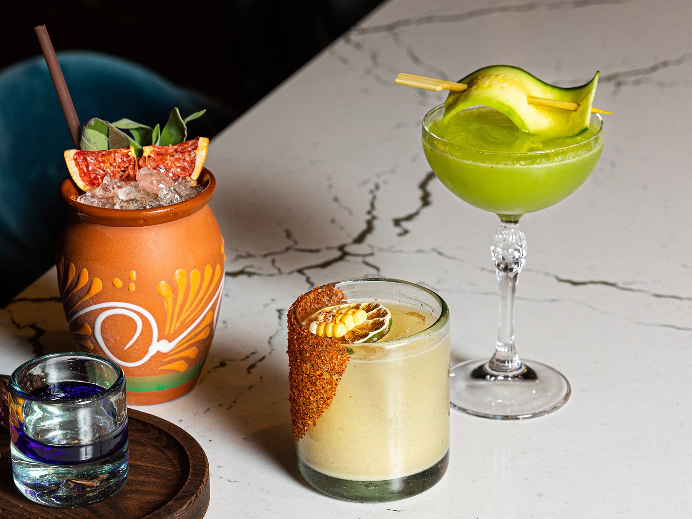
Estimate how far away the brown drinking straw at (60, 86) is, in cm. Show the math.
Edges: (37, 26), (79, 148)
Real size ≈ 7.3 cm
Size in pixels = sqrt((79 - 37)^2 + (148 - 26)^2) = 129 px
Focal length ≈ 2070 px
Depth = focal length * real size / size in pixels = 2070 * 7.3 / 129 = 117.1 cm
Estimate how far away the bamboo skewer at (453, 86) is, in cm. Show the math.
Edges: (396, 76), (610, 114)
Real size ≈ 11.9 cm
Size in pixels = sqrt((610 - 396)^2 + (114 - 76)^2) = 217 px
Depth = focal length * real size / size in pixels = 2070 * 11.9 / 217 = 113.5 cm
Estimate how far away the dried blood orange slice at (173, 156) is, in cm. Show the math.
Edges: (138, 160), (204, 162)
Real size ≈ 3.7 cm
Size in pixels = sqrt((204 - 138)^2 + (162 - 160)^2) = 66 px
Depth = focal length * real size / size in pixels = 2070 * 3.7 / 66 = 116.0 cm
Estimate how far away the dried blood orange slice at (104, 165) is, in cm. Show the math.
Edges: (68, 170), (137, 167)
Real size ≈ 3.9 cm
Size in pixels = sqrt((137 - 68)^2 + (170 - 167)^2) = 69 px
Depth = focal length * real size / size in pixels = 2070 * 3.9 / 69 = 117.0 cm
